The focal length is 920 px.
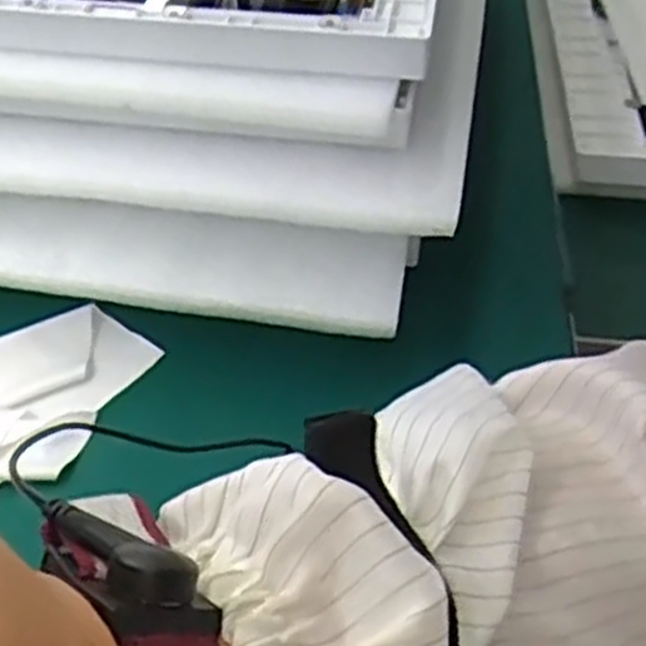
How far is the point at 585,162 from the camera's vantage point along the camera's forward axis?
492 millimetres

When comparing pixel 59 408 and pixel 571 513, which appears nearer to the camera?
pixel 571 513

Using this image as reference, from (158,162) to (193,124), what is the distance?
2.1 centimetres

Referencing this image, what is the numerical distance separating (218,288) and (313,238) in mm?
42

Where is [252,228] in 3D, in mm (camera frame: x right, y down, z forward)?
(-28, -37, 358)

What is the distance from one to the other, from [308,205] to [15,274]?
0.397 feet

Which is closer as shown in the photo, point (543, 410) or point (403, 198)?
point (543, 410)

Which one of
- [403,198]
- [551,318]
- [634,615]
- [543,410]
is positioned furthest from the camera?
[551,318]

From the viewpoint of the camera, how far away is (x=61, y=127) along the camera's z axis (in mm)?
379

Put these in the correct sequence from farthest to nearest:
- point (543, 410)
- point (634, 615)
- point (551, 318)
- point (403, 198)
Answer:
point (551, 318) → point (403, 198) → point (543, 410) → point (634, 615)

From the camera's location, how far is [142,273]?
14.25 inches

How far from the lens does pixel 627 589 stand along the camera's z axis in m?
0.211

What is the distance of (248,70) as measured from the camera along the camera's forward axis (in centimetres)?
36.8

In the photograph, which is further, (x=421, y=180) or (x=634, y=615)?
(x=421, y=180)

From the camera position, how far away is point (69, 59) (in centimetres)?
37.3

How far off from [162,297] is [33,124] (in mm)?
99

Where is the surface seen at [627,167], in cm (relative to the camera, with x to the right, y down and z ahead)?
(16.1, -8.3, 49.3)

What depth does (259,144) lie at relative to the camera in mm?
366

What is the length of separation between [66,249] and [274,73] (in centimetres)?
11.0

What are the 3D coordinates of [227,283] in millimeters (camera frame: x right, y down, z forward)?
(-38, -16, 359)

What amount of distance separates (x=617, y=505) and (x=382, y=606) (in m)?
0.081

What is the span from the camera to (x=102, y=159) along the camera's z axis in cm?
36.7

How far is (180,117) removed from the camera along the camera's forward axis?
36.5cm
